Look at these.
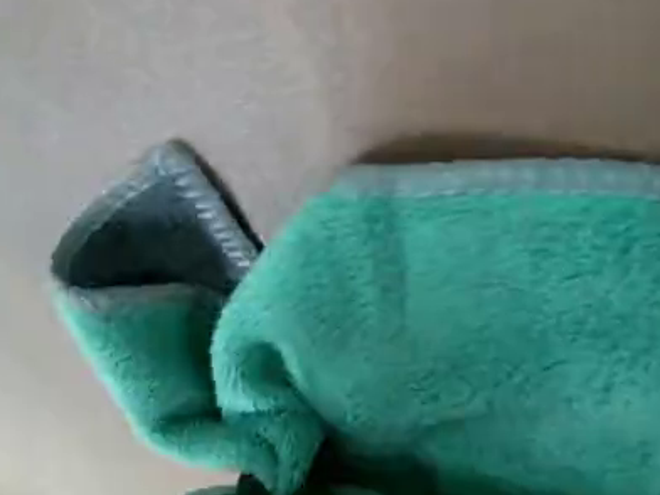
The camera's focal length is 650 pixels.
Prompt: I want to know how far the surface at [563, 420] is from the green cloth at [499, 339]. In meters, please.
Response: 0.019

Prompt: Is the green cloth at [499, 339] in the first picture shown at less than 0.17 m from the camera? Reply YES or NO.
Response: YES

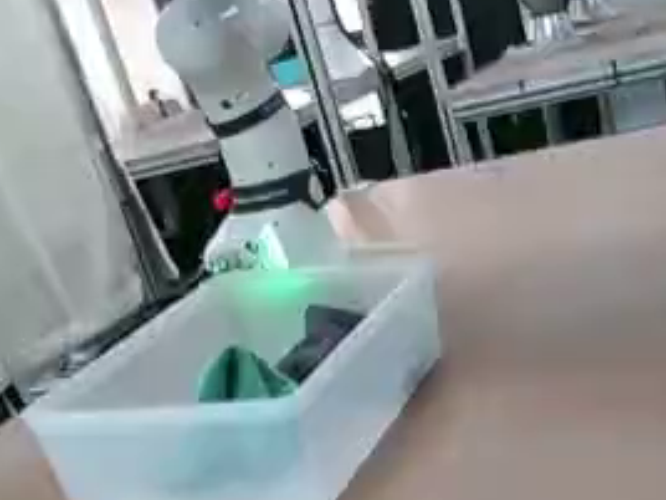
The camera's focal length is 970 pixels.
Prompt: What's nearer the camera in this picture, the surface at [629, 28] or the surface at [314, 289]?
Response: surface at [314, 289]

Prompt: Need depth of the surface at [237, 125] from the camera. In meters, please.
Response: 1.302

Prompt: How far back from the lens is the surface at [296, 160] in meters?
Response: 1.337

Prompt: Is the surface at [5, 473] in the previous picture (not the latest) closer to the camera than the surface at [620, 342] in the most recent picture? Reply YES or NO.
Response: YES

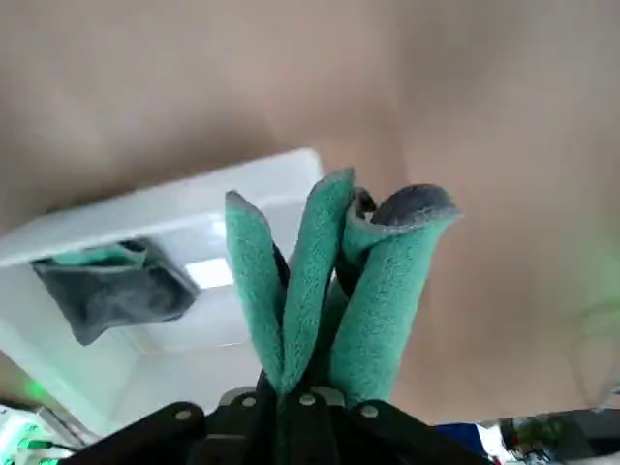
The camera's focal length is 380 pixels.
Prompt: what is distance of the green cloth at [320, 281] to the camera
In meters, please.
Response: 0.139

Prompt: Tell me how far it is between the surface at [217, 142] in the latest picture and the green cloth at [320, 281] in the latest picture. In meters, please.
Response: 0.224

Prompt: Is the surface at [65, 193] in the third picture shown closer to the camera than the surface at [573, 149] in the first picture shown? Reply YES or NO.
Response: NO

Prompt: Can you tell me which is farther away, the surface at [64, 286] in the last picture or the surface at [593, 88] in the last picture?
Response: surface at [64, 286] in the last picture

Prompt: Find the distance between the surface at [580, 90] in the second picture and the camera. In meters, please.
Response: 2.469

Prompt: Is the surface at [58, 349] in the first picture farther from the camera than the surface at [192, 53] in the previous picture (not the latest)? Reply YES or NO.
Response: NO

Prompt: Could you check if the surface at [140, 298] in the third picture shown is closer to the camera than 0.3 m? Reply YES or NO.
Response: NO

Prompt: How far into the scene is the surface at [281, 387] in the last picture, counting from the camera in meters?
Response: 0.118

